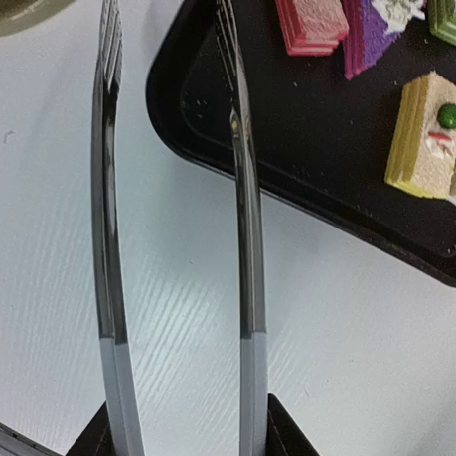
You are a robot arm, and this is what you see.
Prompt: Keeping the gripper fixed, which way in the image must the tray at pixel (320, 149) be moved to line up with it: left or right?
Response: Left.

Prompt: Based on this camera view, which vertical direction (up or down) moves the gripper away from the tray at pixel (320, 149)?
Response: Down.

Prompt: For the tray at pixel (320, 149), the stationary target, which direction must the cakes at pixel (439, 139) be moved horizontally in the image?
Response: Left.

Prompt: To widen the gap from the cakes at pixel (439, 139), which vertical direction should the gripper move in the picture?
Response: Down.

